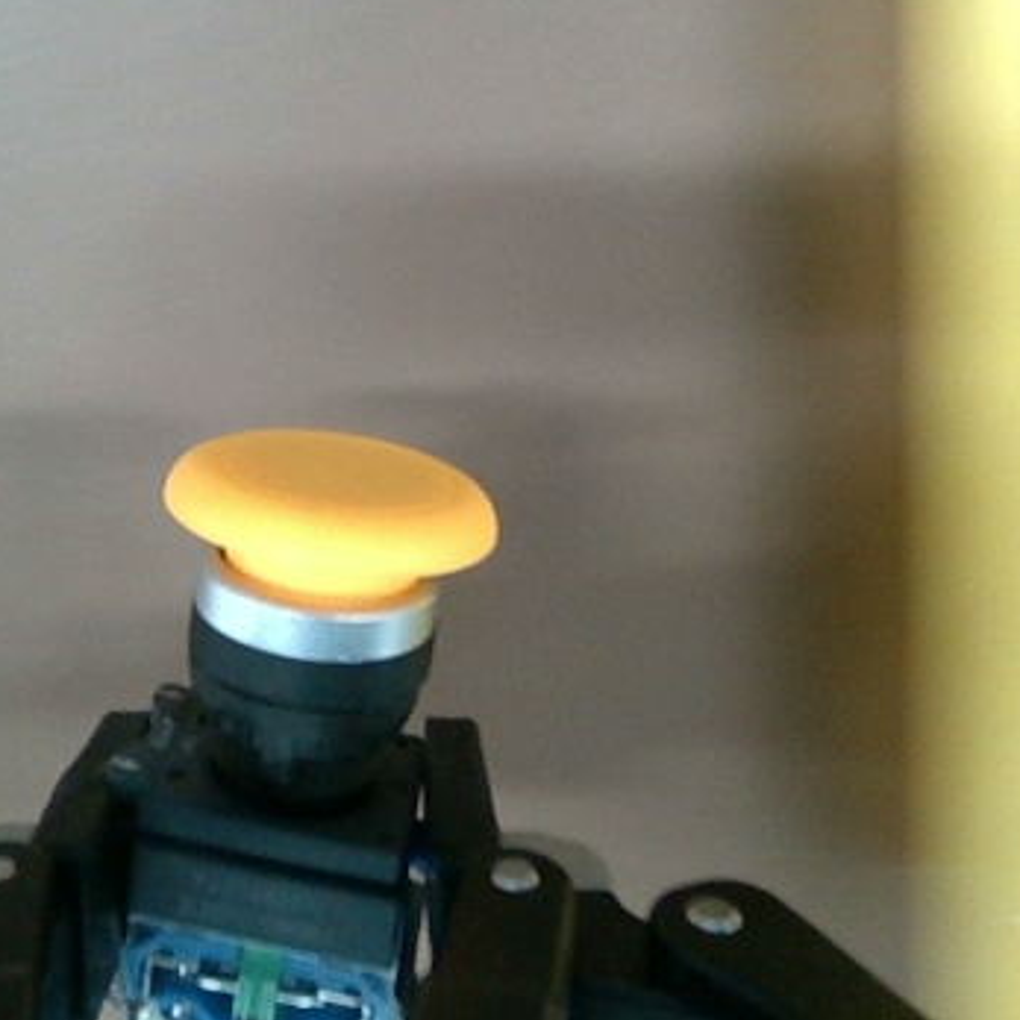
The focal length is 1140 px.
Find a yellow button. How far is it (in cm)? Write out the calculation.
Position in the image: (339, 521)
Endpoints: (169, 504), (494, 537)
Apparent size = √((494 − 169)² + (537 − 504)²) = 327 px
Actual size ≈ 3.7 cm
Depth = focal length × actual size / apparent size = 1140 × 3.7 / 327 = 12.9 cm
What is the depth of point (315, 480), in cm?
13.1
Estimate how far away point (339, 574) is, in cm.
12.1
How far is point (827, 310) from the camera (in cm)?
20.4
